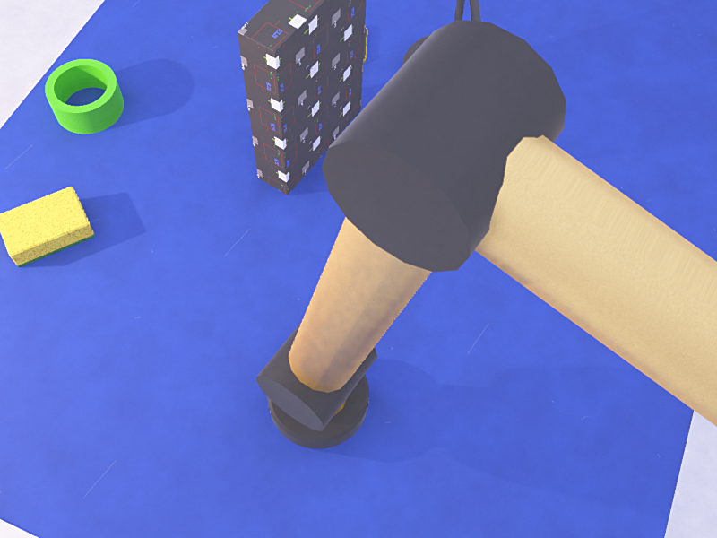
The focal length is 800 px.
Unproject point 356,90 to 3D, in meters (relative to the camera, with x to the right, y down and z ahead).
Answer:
(-0.003, -0.256, 1.142)

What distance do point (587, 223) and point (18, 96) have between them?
2190 mm

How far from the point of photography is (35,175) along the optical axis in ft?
3.704

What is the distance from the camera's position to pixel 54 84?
3.759ft

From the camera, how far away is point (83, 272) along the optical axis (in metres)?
1.059

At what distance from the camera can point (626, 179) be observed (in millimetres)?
1155

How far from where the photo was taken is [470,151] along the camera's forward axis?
38.7 cm

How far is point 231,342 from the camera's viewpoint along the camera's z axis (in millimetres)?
1017

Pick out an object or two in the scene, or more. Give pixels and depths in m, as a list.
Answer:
- box (300,82): 0.969 m
- sponge (45,227): 1.049 m

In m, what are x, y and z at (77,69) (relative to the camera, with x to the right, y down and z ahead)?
(-0.412, -0.292, 1.169)

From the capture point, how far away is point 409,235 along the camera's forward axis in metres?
0.427

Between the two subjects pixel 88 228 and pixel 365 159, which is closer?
pixel 365 159

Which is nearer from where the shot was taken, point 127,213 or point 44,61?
point 127,213

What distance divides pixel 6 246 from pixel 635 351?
2.839ft

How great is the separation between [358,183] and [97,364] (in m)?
0.686

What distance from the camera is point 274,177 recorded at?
1.104m

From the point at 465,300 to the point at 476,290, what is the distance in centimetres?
2.2
